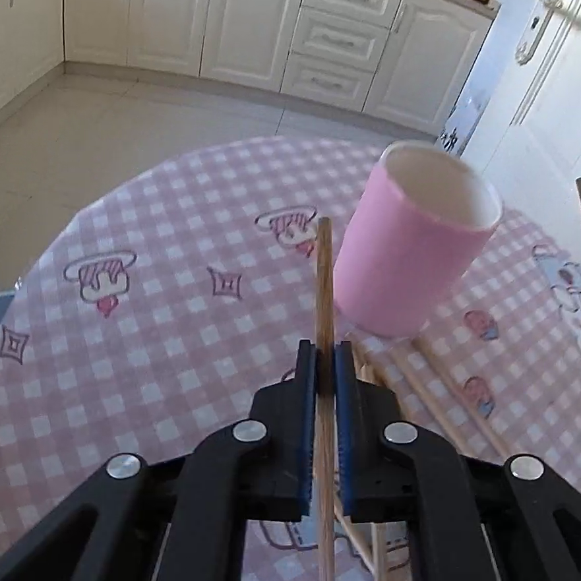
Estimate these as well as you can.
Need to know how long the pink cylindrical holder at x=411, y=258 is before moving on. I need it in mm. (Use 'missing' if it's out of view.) 133 mm
